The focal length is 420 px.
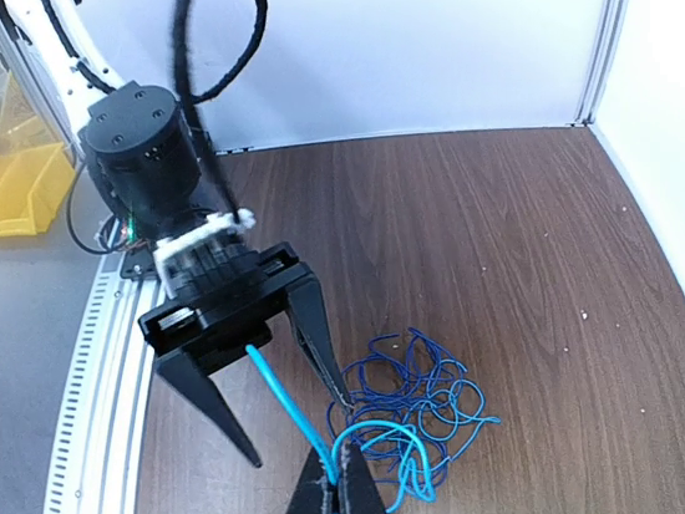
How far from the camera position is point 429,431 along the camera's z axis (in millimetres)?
402

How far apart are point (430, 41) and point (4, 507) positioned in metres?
0.90

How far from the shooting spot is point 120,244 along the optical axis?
57.8 cm

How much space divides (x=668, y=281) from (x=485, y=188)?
12.00 inches

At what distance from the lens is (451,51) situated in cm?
60.8

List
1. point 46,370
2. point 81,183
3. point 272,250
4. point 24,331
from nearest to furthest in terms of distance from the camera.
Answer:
point 272,250 → point 46,370 → point 24,331 → point 81,183

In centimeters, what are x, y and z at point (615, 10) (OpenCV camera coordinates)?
(45.2, -39.4, 50.6)

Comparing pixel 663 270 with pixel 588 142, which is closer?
pixel 663 270

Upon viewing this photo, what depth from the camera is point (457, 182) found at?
1.969 feet

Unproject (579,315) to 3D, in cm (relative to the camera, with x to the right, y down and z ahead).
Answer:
(28.8, 7.3, 45.7)

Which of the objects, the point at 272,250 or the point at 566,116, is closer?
the point at 272,250

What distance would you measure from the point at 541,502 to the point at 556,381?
0.13 m

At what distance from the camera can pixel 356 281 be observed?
1.690ft

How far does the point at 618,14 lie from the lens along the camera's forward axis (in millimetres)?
513

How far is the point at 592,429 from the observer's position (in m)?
0.38

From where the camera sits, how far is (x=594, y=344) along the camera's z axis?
43.3cm

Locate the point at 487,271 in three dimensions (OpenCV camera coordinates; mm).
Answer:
(181, 19, 507)

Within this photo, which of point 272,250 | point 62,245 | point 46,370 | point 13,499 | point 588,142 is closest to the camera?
point 272,250

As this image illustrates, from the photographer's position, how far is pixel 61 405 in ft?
1.42

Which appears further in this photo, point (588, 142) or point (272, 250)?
point (588, 142)

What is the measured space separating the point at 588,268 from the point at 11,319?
843 millimetres

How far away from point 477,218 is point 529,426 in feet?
0.93

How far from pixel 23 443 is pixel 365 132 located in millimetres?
732
